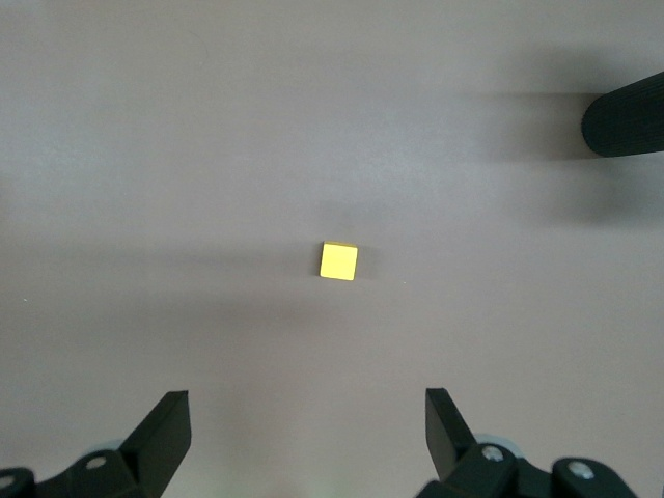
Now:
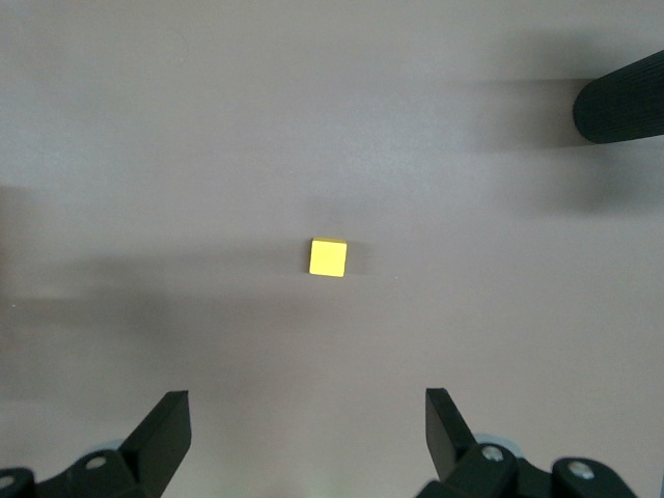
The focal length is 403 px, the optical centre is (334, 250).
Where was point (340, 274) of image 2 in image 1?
[350, 277]
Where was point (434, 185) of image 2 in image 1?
[444, 193]
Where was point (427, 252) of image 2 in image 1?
[436, 259]
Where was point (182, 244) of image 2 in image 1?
[194, 244]
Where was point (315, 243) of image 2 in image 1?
[327, 246]
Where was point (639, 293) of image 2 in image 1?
[643, 304]
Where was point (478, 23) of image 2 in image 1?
[492, 36]
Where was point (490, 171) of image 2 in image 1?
[499, 181]
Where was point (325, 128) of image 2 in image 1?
[339, 134]
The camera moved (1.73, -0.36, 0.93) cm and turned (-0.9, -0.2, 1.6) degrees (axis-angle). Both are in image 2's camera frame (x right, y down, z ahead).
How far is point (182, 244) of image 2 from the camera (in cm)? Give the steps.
In image 1: (194, 244)
Lens distortion: small
With the camera's turn undone = (194, 244) rotated by (0.9, 0.2, -1.6) degrees = (195, 242)
Parallax in x = 195 - 182 = 13 px
Pixels from centre = 195 - 334 = -139 px
Depth = (focal length · move right - pixels from centre · move ahead) / parallax = (403 · 1.73 - (-139) · 0.93) / 13 = (697.19 - (-129.27)) / 13 = 826.46 / 13 = 63.6 cm
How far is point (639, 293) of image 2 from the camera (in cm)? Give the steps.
In image 1: (643, 304)
Lens distortion: small
With the camera's turn undone = (643, 304) rotated by (0.9, 0.2, -1.6) degrees = (646, 289)
Parallax in x = 646 - 639 = 7 px, too small to triangulate
Depth by eye ≈ 63.3 cm
